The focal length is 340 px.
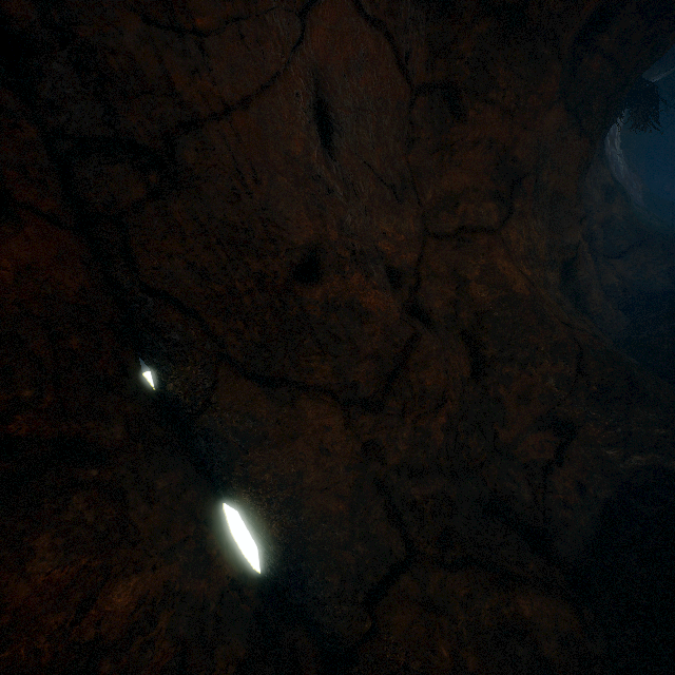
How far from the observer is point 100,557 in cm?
139

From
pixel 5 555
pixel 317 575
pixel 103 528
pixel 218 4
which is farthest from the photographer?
pixel 317 575

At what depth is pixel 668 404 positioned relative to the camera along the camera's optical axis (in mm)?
3430

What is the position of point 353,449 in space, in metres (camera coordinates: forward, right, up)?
(2.24, 0.11, -0.74)

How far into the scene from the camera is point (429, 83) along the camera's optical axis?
3.14 metres

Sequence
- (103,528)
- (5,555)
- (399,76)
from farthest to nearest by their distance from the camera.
(399,76), (103,528), (5,555)

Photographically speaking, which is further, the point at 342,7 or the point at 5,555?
the point at 342,7

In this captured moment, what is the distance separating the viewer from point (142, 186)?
5.72ft

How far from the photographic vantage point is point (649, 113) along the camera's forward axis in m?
6.88

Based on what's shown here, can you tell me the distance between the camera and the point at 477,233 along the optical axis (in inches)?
146

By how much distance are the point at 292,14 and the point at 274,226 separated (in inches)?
48.1

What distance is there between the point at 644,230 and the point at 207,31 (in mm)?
10428

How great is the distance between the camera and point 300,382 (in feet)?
7.09

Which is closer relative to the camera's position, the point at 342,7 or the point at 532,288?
the point at 342,7

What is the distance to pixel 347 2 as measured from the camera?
2219 mm

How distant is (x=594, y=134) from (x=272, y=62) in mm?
5786

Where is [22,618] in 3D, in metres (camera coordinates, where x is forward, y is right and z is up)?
(1.19, -1.11, -0.99)

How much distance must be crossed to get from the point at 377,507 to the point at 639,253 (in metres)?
9.20

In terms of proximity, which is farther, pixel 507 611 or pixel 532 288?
pixel 532 288

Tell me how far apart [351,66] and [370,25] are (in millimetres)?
285

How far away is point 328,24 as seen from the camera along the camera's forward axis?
2.19 m

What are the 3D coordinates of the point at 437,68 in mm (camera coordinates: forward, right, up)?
(3139, 927, 2506)

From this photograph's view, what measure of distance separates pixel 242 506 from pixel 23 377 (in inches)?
54.2
